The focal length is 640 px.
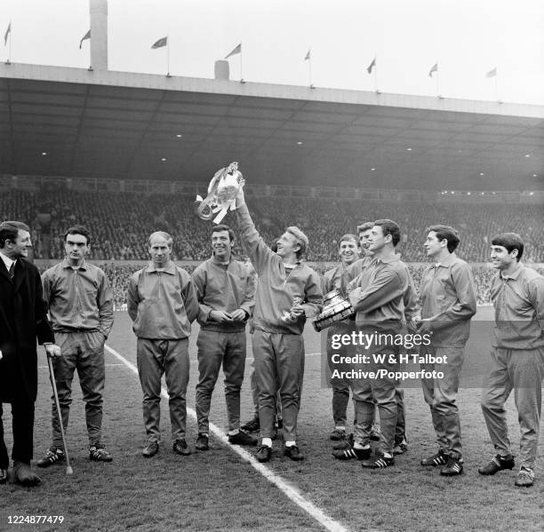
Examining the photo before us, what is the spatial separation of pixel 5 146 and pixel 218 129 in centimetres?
1090

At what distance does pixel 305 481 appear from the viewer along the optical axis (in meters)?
4.86

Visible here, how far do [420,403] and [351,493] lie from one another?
12.2ft

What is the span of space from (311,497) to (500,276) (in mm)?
2308

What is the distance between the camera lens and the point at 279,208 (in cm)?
4147

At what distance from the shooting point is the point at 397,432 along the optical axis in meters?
5.82

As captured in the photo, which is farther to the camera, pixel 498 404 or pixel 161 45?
pixel 161 45

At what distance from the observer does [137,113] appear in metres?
27.0

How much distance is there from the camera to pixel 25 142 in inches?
1219

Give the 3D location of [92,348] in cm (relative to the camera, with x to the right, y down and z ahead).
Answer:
(-159, 73, 564)

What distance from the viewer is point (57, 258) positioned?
108ft

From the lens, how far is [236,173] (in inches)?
215

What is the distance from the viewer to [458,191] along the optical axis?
46156mm

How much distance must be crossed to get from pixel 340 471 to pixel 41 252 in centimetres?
3036

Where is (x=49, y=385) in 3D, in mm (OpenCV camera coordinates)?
(-3292, 1774, 9469)

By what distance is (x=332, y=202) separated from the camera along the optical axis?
1699 inches

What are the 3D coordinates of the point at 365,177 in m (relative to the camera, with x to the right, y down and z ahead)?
(5.94, -5.63, 40.59)

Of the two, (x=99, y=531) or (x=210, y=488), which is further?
(x=210, y=488)

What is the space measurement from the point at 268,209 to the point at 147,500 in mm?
37165

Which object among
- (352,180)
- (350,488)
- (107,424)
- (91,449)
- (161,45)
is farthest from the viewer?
(352,180)

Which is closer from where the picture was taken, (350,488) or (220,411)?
(350,488)

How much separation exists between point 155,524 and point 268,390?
1.81 meters

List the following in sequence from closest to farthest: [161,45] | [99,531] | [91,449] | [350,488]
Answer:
[99,531] < [350,488] < [91,449] < [161,45]
